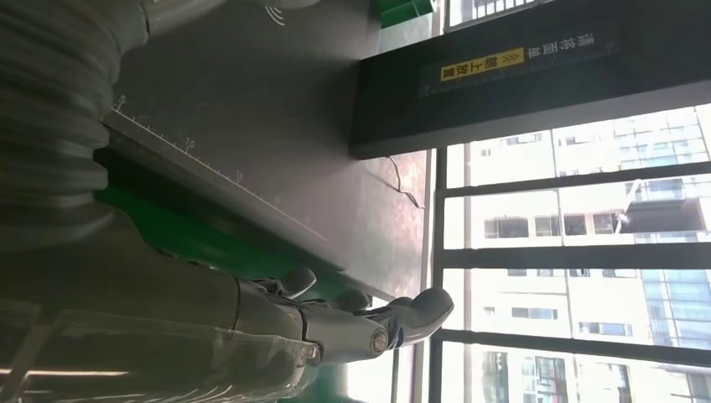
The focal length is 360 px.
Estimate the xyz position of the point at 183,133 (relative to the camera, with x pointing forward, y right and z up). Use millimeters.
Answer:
(232, -110, 47)

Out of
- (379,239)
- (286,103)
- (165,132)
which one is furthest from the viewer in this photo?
(379,239)

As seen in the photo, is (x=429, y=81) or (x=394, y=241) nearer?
(x=429, y=81)

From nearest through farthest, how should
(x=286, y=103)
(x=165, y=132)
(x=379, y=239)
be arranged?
(x=165, y=132), (x=286, y=103), (x=379, y=239)

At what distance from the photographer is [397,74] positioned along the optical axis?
43.1cm

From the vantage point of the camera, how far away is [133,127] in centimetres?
20.2

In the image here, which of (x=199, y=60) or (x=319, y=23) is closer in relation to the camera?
(x=199, y=60)

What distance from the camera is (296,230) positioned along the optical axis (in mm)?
329

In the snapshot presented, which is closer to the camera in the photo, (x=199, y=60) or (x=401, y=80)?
(x=199, y=60)

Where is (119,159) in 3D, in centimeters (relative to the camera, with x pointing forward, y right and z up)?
(20.7, -13.6, 2.7)

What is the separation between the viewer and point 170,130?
0.22 meters

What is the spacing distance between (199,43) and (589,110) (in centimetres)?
32.5

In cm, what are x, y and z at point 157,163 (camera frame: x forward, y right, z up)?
(21.7, -11.9, 2.6)

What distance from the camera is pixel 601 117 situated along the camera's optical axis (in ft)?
1.06

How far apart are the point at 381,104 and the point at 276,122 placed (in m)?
0.16

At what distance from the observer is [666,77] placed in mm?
288

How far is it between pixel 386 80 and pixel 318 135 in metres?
0.13

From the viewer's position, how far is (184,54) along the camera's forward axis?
9.22 inches

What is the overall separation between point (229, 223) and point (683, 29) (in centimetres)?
40.4

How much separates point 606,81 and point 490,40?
124 mm

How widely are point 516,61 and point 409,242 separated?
396 mm

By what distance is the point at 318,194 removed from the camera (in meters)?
0.36

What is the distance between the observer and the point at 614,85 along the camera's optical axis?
12.03 inches
